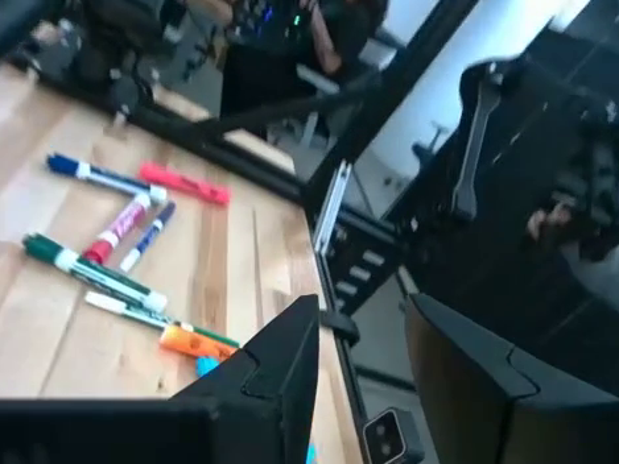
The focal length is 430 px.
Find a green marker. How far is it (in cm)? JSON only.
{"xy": [44, 249], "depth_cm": 34.5}
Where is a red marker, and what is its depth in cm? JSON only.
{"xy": [159, 175], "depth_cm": 52.1}
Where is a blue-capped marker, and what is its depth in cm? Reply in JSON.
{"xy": [65, 165], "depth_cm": 43.3}
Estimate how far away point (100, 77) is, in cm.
55.3
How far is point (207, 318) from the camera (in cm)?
41.6
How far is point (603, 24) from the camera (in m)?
2.373
